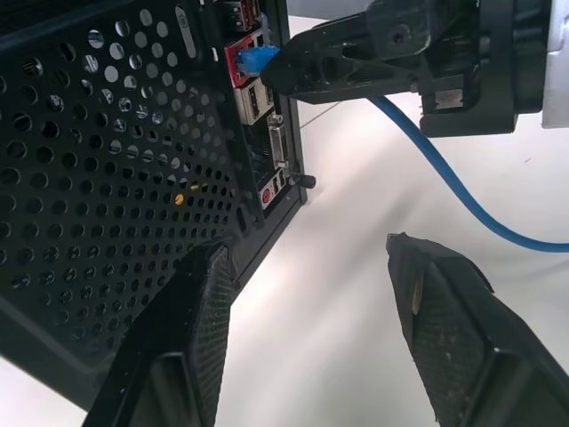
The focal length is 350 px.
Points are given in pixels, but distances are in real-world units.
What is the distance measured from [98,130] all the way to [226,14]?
8.1cm

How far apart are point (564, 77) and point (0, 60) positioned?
0.149 m

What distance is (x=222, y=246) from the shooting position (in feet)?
0.315

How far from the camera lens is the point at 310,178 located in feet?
0.841

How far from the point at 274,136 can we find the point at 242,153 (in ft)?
0.116

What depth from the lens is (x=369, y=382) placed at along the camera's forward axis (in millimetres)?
170

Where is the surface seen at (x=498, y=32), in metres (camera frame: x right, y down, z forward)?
(0.060, -0.051, 0.096)

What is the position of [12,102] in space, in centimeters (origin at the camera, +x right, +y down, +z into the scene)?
(-7.1, -3.0, 9.0)

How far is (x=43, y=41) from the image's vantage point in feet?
0.305

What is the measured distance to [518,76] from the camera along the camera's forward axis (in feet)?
0.332

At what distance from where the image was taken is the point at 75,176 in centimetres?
10.9

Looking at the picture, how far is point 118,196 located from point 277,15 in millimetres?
127

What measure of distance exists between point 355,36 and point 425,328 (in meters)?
0.097

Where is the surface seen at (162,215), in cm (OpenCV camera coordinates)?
(-5.2, 0.0, 14.9)

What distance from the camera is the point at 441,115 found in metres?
0.116

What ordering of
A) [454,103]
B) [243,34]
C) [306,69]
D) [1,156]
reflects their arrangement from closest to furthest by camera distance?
[1,156] → [454,103] → [306,69] → [243,34]

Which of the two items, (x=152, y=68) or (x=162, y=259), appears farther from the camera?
(x=162, y=259)

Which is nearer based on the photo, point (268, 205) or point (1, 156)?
point (1, 156)

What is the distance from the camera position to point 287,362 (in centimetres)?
18.3

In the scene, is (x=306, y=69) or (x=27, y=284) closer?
(x=27, y=284)

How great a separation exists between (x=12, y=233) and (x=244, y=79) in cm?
11.9

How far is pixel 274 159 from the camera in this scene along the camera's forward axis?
0.222 meters

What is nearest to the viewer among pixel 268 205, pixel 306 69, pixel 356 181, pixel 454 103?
pixel 454 103
